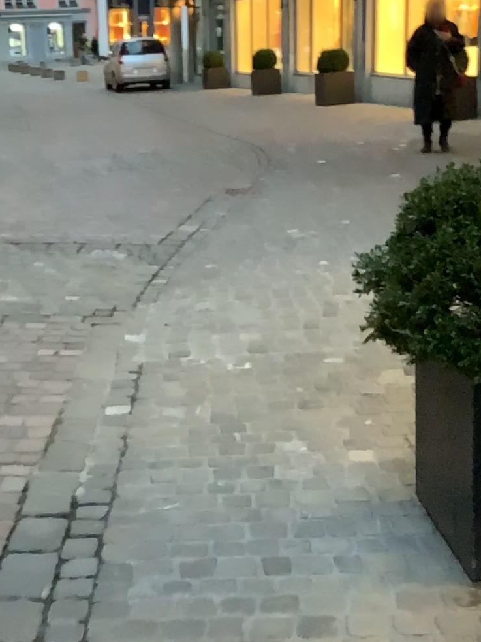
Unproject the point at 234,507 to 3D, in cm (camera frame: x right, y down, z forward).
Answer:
(-2, 54, 302)

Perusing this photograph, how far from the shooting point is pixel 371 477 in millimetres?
3179

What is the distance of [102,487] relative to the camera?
318cm

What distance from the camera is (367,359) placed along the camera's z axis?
425 cm

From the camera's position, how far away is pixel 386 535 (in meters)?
2.80

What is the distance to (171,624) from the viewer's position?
241 cm

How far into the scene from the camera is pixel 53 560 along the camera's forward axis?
2.73 m

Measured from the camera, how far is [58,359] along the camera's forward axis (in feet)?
14.4

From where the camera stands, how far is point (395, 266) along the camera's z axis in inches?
100

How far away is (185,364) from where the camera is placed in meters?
4.31
